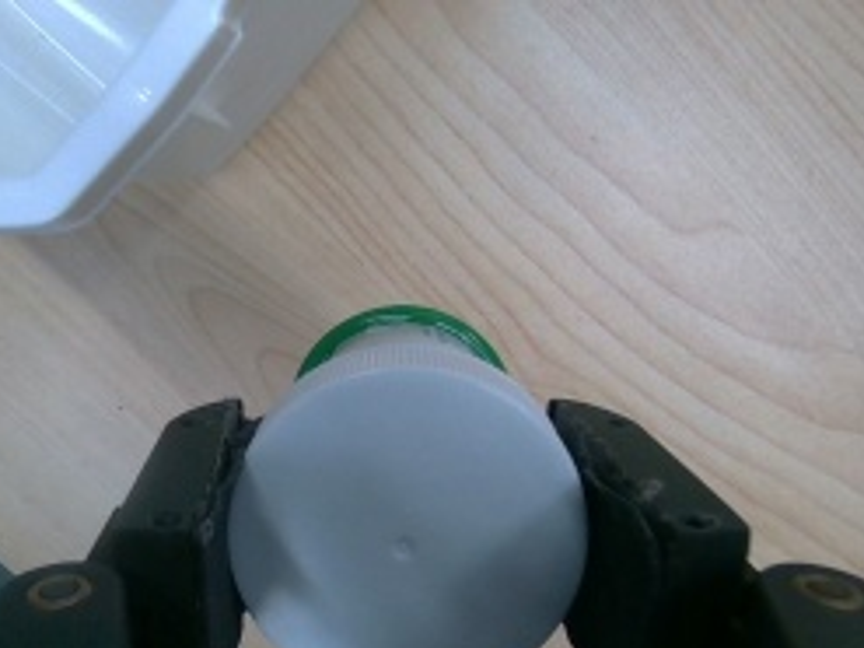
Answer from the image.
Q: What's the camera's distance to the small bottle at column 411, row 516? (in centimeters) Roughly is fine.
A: 8 cm
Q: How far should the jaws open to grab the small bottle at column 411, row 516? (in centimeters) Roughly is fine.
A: 4 cm
